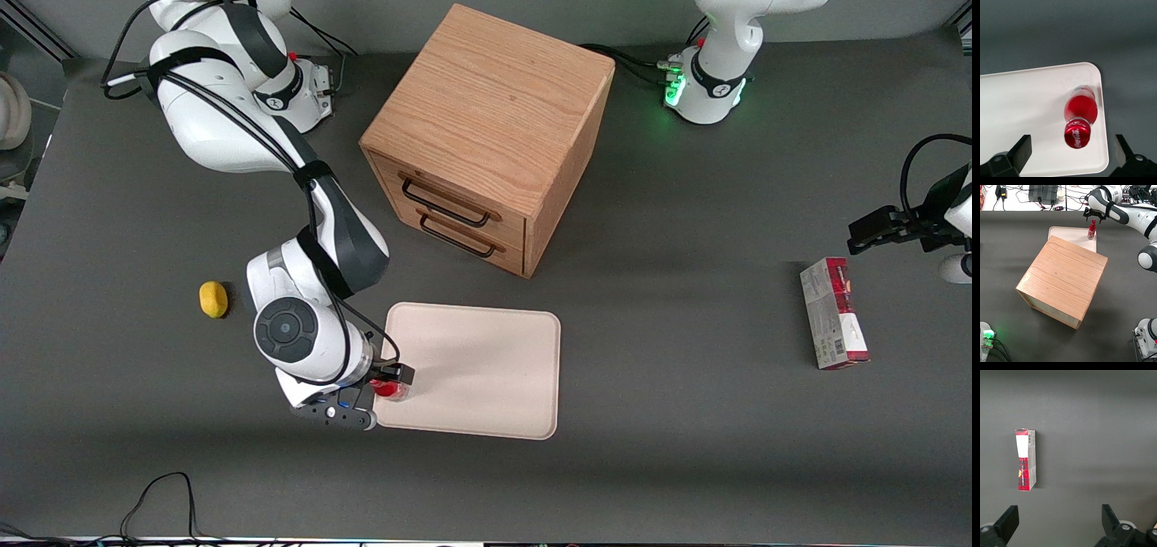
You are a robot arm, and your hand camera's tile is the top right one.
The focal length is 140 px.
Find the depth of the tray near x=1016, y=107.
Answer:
about 338 millimeters
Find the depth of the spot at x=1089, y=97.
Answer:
about 229 millimeters
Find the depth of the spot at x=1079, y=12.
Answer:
about 295 millimeters
